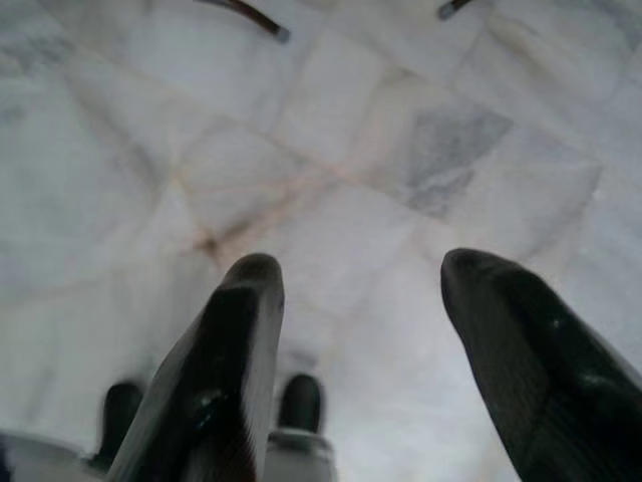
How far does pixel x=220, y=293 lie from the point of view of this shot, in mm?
73 millimeters from the camera.

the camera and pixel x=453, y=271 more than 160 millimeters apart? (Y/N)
N

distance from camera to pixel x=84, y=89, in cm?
Depth: 80.8 centimeters.

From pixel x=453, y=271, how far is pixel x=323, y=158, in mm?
Just about 626 millimeters.

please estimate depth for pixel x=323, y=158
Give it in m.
Roughly 0.703 meters from the viewpoint.

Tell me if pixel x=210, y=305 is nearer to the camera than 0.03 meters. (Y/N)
N

